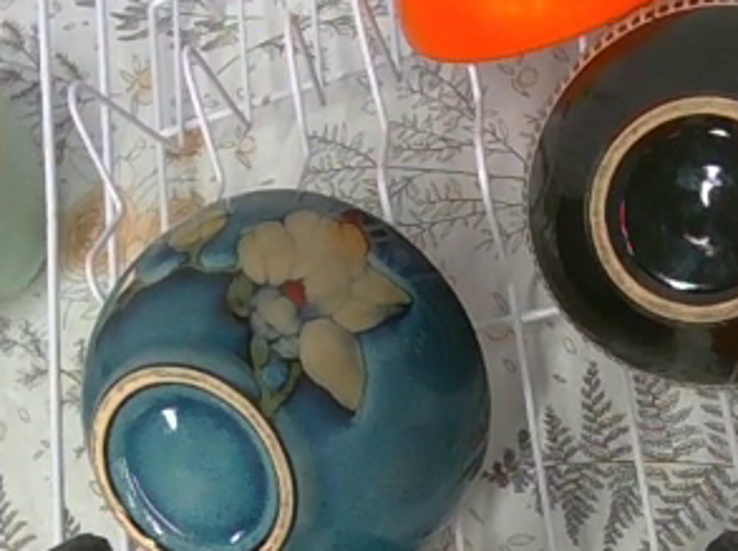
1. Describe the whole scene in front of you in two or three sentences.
Two glazed bowls rest upside down on a white wire rack, one blue with a cream flower and the other very dark with an unglazed tan foot ring. Part of a bright orange object is at the top edge, and part of a pale green one is at the left edge. Under the rack is a pale surface printed with ferns and other plants.
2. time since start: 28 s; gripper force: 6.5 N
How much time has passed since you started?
28 seconds have passed since I started.
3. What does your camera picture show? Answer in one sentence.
It shows a blue bowl with a flower design and a dark glossy bowl, both upside down on a white wire rack.
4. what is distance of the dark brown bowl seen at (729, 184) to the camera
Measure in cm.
25.5
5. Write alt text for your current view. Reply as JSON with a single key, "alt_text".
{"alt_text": "A blue floral bowl and a dark bowl upside down on a white wire rack over a botanical-print surface"}
